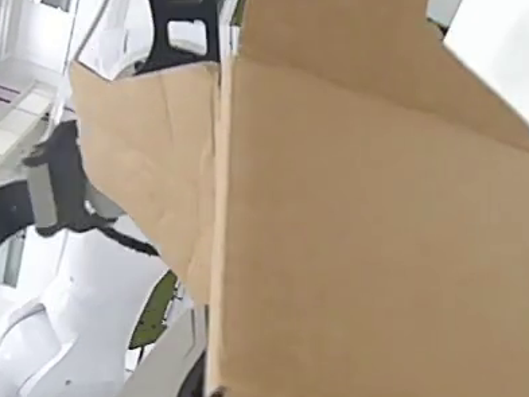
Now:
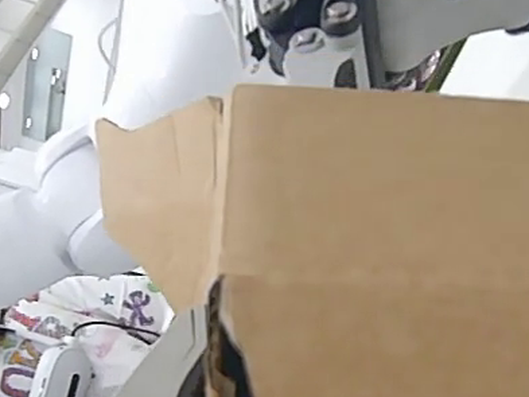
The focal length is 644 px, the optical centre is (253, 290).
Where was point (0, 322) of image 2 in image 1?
out of view
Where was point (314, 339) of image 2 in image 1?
moved
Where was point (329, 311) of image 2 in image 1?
moved
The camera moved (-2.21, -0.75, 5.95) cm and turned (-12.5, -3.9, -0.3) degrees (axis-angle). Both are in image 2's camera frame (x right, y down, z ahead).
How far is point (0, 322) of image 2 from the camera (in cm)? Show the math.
Match in image 1: out of view, so can't triangulate
Depth by eye ~ 98.9 cm
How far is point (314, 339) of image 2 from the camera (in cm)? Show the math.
Match in image 1: it moved, so can't triangulate
Depth by eye ~ 6.2 cm
